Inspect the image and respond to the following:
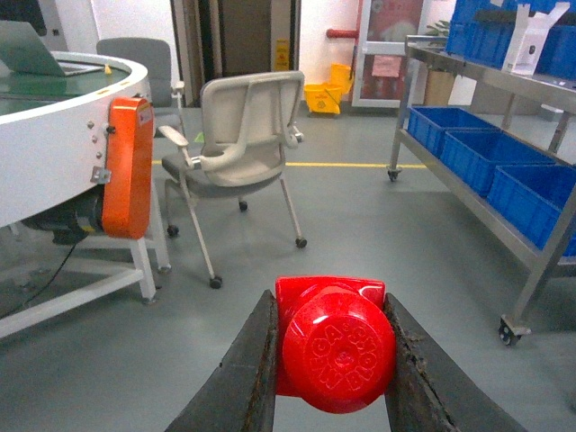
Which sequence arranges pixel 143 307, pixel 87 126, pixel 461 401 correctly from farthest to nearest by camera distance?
pixel 143 307, pixel 87 126, pixel 461 401

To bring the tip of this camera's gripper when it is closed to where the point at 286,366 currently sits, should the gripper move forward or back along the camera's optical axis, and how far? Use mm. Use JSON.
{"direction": "back", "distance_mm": 21}

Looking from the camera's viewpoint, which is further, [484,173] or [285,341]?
[484,173]

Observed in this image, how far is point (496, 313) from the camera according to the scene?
1516 mm

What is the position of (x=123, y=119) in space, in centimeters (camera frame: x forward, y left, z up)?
(107.7, 50.1, 31.9)

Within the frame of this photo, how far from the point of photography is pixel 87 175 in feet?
3.425

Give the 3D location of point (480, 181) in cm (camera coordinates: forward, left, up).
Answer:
(157.4, -82.7, 19.6)

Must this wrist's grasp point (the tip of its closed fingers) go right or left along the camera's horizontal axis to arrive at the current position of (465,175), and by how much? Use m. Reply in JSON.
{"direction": "right", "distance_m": 0.810}

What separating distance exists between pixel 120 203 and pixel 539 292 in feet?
4.622

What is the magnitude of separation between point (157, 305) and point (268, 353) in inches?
61.12

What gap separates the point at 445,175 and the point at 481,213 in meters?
0.356

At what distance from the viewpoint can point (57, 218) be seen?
1122 mm

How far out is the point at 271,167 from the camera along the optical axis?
1.568 meters

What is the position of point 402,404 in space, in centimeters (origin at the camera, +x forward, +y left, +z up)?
(7.1, -2.2, -3.5)

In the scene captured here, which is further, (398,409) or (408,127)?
(408,127)

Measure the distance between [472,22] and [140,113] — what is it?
65.84 inches

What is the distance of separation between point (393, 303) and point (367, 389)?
2.0 centimetres

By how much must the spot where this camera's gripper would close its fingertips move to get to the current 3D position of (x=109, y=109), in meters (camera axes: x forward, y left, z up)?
(0.984, 0.557, 0.375)

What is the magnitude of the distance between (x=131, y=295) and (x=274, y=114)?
0.964m

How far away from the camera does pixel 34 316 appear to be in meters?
1.216

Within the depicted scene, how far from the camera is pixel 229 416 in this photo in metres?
0.060

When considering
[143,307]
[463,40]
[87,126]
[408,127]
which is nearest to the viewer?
[87,126]

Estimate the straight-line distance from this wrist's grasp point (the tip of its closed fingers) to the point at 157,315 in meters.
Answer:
1.493

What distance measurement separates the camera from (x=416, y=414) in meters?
0.066

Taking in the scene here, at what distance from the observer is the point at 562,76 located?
1390mm

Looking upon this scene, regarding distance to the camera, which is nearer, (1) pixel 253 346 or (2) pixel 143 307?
(1) pixel 253 346

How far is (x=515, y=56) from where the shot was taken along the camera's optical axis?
4.626ft
